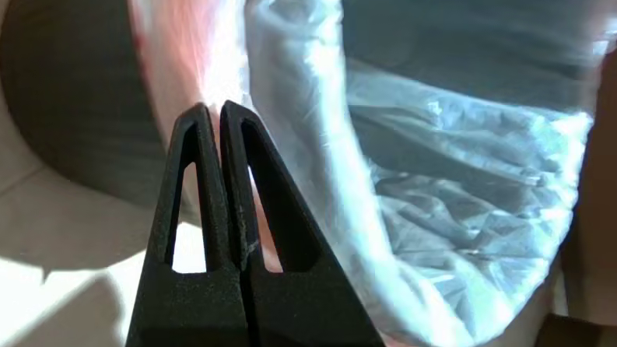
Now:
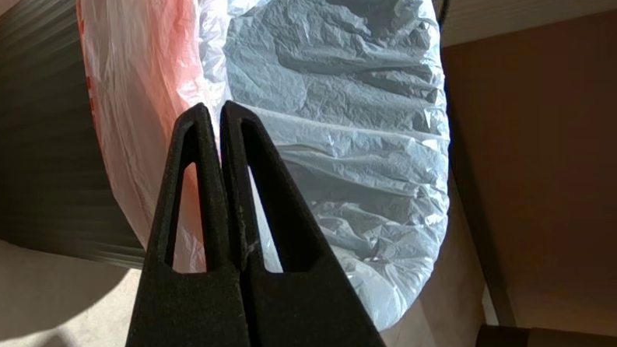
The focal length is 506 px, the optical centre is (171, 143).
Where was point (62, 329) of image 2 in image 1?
[108, 273]
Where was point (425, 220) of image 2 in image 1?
[542, 214]
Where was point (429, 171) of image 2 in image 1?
[555, 158]
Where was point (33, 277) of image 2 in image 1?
[87, 216]
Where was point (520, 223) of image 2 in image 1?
[616, 212]
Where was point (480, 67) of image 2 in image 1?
hidden
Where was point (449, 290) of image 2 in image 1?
hidden
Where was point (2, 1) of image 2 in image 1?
out of view
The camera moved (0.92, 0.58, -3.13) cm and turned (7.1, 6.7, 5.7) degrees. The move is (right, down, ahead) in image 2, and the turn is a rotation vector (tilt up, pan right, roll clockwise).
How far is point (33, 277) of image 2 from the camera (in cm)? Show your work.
In image 1: (87, 216)
Lens distortion: small
With the camera's turn undone = (87, 216) rotated by (-7.1, -6.7, -5.7) degrees = (33, 296)
Disparity in y = 296 - 277 = 19 px
Pixels from centre = 296 - 143 = 153 px
Depth = (focal length * move down - pixels from centre * move ahead) / disparity = (506 * 0.58 - 153 * (-3.13)) / 19 = (293.48 - (-478.89)) / 19 = 772.37 / 19 = 40.7 cm
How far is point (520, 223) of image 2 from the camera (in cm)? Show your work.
In image 1: (616, 212)
Lens distortion: too large to triangulate
Depth by eye ≈ 109.8 cm
